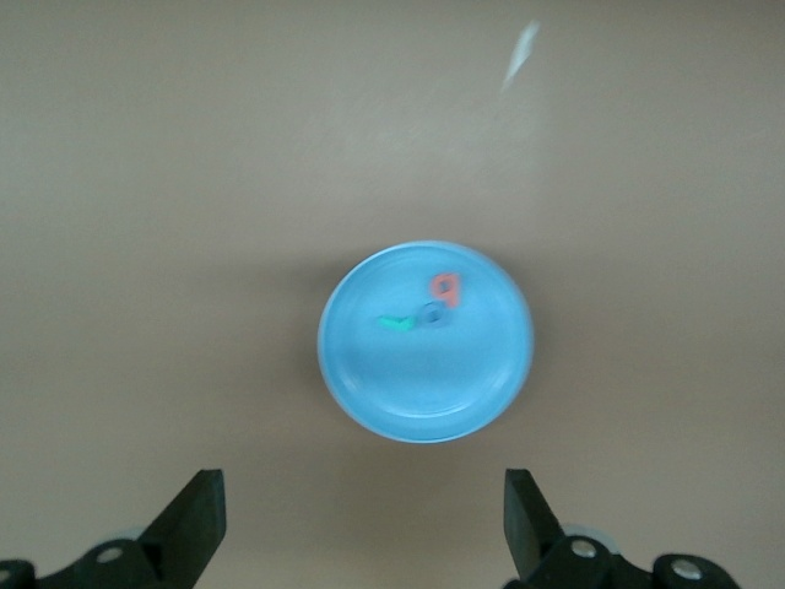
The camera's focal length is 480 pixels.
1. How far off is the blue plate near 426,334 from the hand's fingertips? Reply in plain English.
The blue plate near 426,334 is located 303 mm from the end effector's fingertips.
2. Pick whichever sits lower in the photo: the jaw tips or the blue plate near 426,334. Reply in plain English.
In the photo, the jaw tips appear lower than the blue plate near 426,334.
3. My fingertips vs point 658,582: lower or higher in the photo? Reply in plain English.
The fingertips are higher in the photo.
